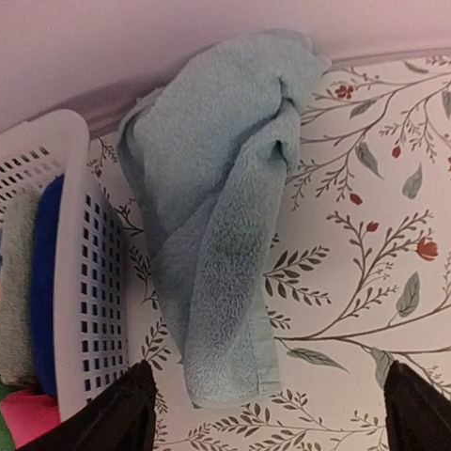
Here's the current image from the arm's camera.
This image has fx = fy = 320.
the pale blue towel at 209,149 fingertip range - 12.9 cm
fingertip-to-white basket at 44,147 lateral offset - left by 14.8 cm
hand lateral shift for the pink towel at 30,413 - left by 14.3 cm
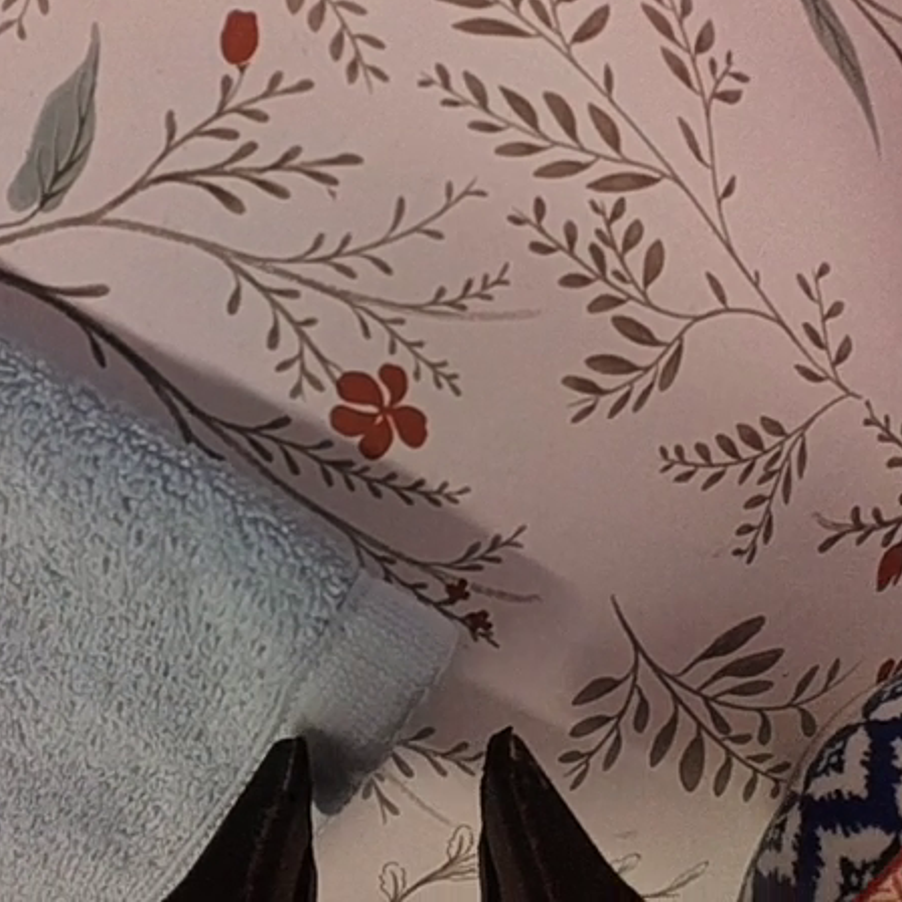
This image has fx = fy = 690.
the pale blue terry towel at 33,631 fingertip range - 6.3 cm
